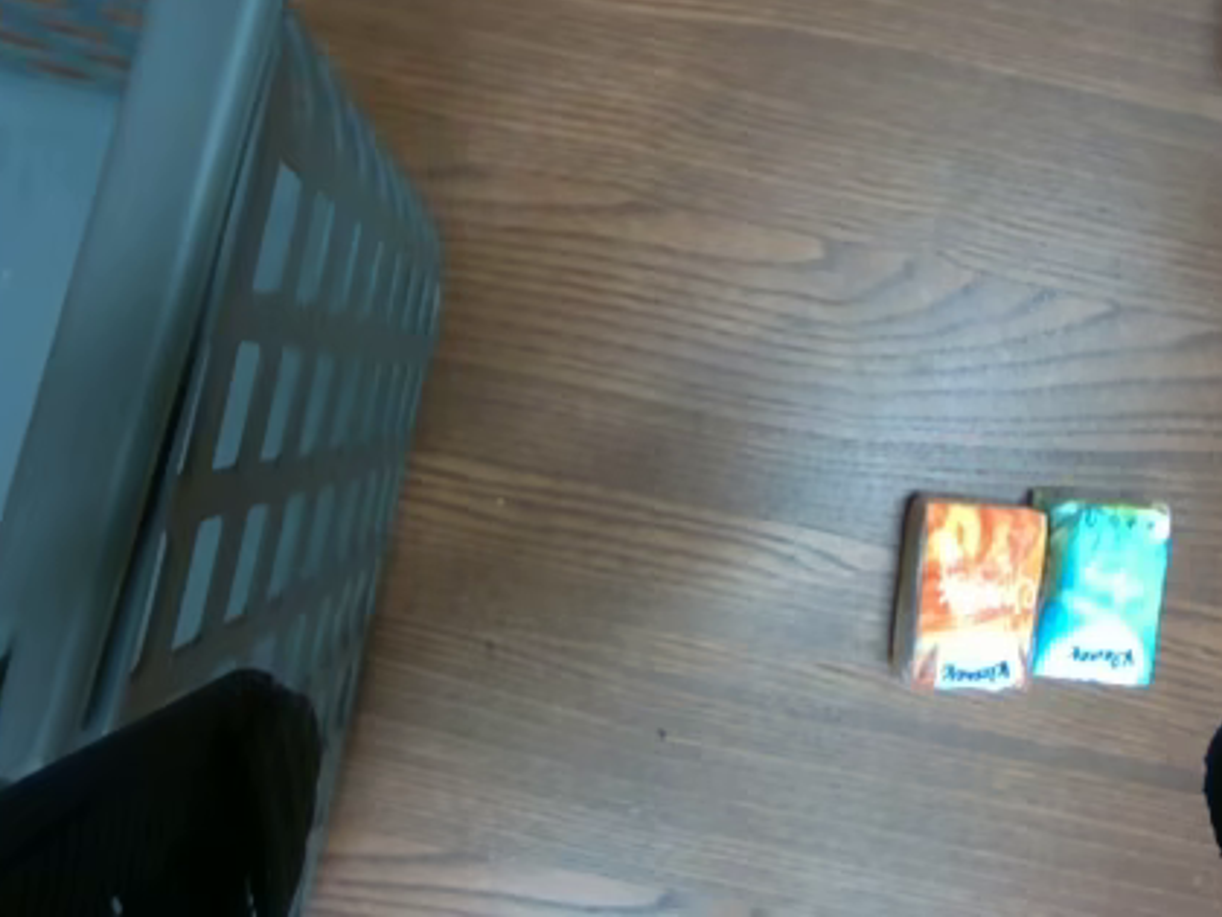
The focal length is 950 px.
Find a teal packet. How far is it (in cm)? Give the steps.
Pixel: (1107, 563)
Endpoints: (1086, 679), (1103, 505)
Size in the image = sqrt((1103 - 1086)**2 + (679 - 505)**2) = 175 px
True size ~ 7.0 cm
Distance from the camera = focal length * true size / size in the image = 950 * 7.0 / 175 = 38.0 cm
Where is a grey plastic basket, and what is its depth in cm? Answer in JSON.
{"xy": [129, 243], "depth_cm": 11.5}
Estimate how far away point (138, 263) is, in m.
0.115
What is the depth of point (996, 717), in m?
0.407
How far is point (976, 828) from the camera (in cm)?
40.6
